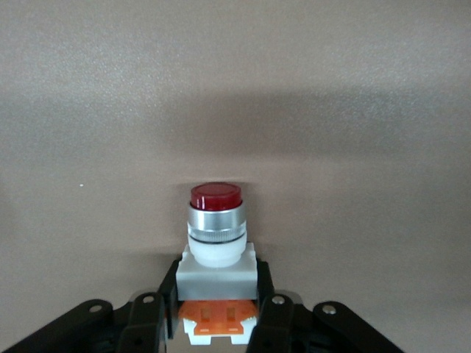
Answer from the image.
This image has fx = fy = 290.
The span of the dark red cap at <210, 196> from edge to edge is 2.3 centimeters.
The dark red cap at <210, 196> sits 12.8 centimeters from the camera.
